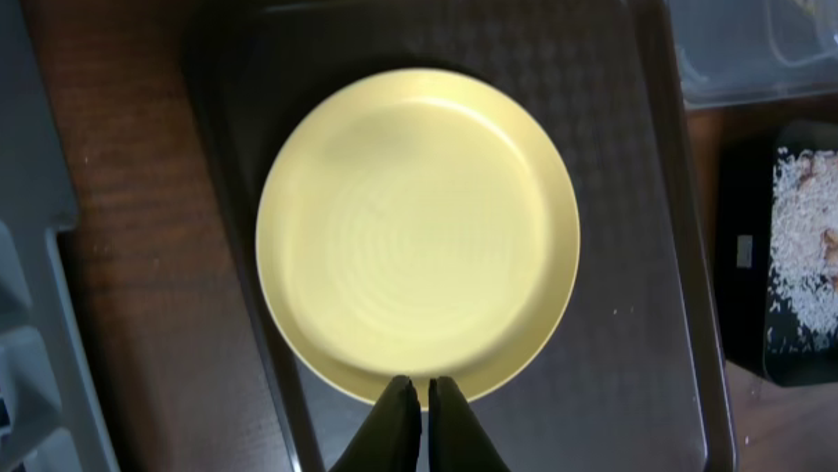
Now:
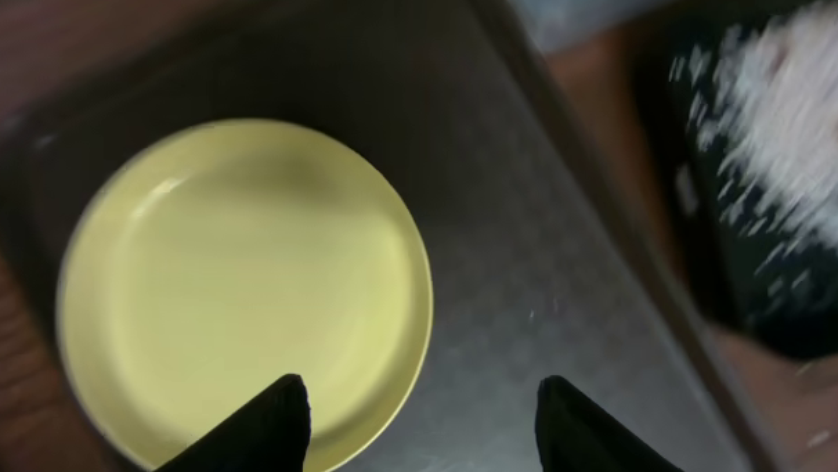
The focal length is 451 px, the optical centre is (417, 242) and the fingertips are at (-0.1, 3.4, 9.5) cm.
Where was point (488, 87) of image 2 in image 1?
[638, 121]
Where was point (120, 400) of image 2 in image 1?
[283, 302]
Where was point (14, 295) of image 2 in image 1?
[192, 160]
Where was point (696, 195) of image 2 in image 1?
[750, 259]
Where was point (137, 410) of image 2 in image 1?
[294, 315]
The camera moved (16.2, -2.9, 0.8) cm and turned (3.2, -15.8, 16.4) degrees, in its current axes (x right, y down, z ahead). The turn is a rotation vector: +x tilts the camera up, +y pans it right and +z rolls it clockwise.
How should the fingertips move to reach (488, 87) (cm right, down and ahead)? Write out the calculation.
In image 1: (638, 121)
Lens distortion: small
Without the rotation = (638, 121) rotated by (-3.2, 15.8, -16.4) degrees = (761, 41)
Shift in x = 761 − 488 = 273 px
Pixels from centre = 761 − 417 = 344 px
Depth = (focal length × move right − pixels from centre × move ahead) ÷ shift = (451 × 16.2 − 344 × 0.8) ÷ 273 = (7306.2 − 275.2) ÷ 273 = 7031 ÷ 273 = 25.8 cm
Right of the camera = (x − centre x) × depth ÷ focal length = (488 − 417) × 25.8 ÷ 451 = 4.1 cm
Down from the camera = (y − centre y) × depth ÷ focal length = (87 − 242) × 25.8 ÷ 451 = -8.9 cm
Offset = (right, down, depth) − fingertips = (4.1, -8.9, 25.8) − (-0.1, 3.4, 9.5) = (4.2, -12.3, 16.3) cm
Between the fingers? no
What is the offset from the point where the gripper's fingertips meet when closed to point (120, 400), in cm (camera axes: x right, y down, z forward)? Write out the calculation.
In image 1: (283, 302)
Lens distortion: small
Without the rotation = (283, 302) rotated by (-3.2, 15.8, -16.4) degrees = (434, 342)
Shift in x = 434 − 120 = 314 px
Pixels from centre = 434 − 417 = 17 px
Depth = (focal length × move right − pixels from centre × move ahead) ÷ shift = (451 × 16.2 − 17 × 0.8) ÷ 314 = (7306.2 − 13.6) ÷ 314 = 7292.6 ÷ 314 = 23.2 cm
Right of the camera = (x − centre x) × depth ÷ focal length = (120 − 417) × 23.2 ÷ 451 = -15.3 cm
Down from the camera = (y − centre y) × depth ÷ focal length = (400 − 242) × 23.2 ÷ 451 = 8.1 cm
Offset = (right, down, depth) − fingertips = (-15.3, 8.1, 23.2) − (-0.1, 3.4, 9.5) = (-15.2, 4.7, 13.7) cm
Between the fingers? no
